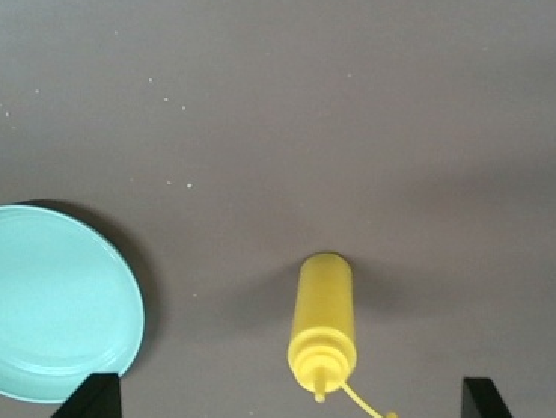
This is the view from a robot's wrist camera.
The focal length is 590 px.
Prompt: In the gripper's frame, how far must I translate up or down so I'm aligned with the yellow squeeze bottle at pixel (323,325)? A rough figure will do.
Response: Shift 7 centimetres down.

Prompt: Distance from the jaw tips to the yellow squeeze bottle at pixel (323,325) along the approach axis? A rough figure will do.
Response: It's 24 centimetres.

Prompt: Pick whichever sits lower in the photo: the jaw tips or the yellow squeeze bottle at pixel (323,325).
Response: In the photo, the jaw tips appear lower than the yellow squeeze bottle at pixel (323,325).

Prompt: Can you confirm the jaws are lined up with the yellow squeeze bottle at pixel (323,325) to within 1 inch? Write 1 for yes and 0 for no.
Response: 0

